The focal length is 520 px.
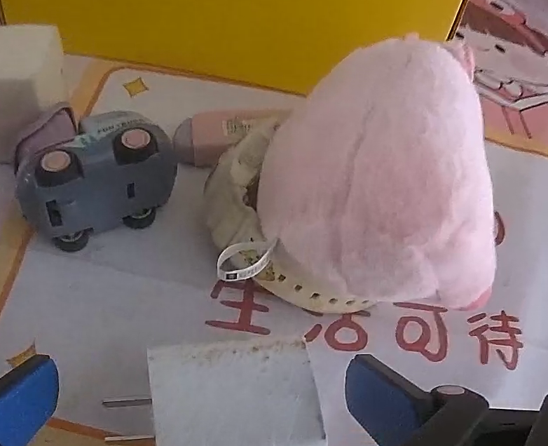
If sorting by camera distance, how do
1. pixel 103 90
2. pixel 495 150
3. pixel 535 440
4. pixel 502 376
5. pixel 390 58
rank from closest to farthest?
pixel 535 440, pixel 390 58, pixel 502 376, pixel 103 90, pixel 495 150

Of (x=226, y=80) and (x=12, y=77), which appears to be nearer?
(x=12, y=77)

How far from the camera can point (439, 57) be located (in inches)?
6.69

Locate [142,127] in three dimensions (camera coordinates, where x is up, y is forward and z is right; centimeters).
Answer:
(3.5, 18.6, -4.8)

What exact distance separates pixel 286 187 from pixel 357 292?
0.04 meters

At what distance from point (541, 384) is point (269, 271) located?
0.13m

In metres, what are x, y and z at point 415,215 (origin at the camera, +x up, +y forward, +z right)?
(0.002, 0.139, 0.038)

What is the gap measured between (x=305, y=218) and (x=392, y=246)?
1.05 inches

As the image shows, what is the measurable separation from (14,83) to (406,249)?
154mm

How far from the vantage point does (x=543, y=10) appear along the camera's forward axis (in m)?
0.44

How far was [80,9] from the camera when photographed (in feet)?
0.81

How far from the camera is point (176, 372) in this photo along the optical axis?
14.9cm

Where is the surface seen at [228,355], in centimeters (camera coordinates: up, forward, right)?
(-4.0, 15.4, -1.3)

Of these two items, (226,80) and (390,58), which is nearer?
(390,58)

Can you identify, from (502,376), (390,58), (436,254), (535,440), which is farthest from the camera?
(502,376)

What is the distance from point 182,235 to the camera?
0.21 m

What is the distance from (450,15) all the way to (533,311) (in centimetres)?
14.2

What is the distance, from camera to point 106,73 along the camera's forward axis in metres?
0.26

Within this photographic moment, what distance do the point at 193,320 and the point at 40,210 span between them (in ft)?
0.23

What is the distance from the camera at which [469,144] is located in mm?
149

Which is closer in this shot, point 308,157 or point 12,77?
point 308,157

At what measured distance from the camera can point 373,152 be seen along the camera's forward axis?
142 millimetres

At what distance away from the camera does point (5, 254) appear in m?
0.19
